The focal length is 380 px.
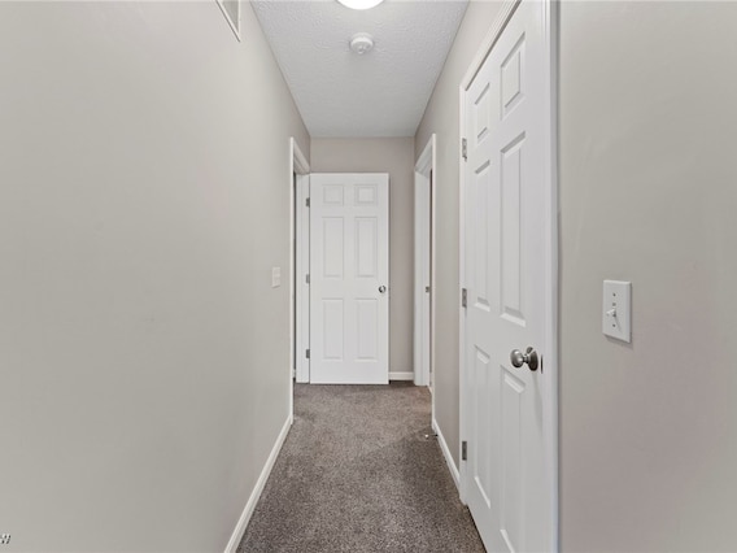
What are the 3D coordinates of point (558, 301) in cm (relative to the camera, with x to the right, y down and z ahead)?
(50, 7, 104)

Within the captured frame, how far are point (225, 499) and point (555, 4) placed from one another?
1911 mm

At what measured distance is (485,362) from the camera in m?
1.60

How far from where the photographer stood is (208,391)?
51.4 inches

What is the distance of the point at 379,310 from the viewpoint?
3.64 m

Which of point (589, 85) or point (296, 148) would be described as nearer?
point (589, 85)

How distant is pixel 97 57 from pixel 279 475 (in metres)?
2.02

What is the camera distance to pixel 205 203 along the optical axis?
128 cm

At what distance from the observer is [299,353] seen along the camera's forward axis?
3.64 metres

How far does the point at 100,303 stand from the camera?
767 millimetres

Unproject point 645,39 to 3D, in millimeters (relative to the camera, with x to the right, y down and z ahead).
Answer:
(505, -433, 724)

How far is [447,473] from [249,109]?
215cm

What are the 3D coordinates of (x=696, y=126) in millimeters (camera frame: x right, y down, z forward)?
(506, -232, 617)

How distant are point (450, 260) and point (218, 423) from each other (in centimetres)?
146

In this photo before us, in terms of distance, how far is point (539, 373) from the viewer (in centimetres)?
113

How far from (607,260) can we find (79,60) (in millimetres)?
1129

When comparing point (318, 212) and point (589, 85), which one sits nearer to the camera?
point (589, 85)

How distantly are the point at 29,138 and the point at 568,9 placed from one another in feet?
3.90

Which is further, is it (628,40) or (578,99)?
(578,99)

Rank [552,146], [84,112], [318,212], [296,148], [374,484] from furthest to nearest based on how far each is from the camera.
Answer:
[318,212] > [296,148] > [374,484] > [552,146] > [84,112]

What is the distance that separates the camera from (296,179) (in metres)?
3.63

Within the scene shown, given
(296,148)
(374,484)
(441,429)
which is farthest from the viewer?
(296,148)

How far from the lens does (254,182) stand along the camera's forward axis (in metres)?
1.87
